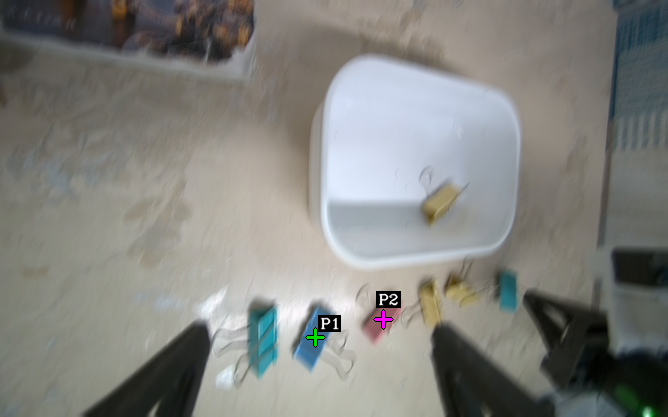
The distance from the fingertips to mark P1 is 16.5 centimetres.
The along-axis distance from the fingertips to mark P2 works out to 12.1 centimetres.
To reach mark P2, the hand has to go right.
